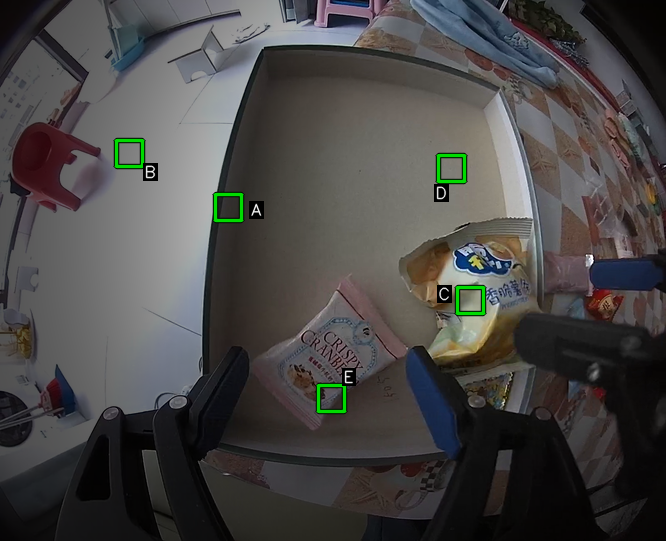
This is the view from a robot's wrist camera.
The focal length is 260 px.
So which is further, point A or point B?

point B

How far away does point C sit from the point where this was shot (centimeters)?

11.8

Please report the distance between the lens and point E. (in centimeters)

13.5

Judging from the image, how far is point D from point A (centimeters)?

16.0

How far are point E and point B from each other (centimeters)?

60.0

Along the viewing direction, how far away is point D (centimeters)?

16.4

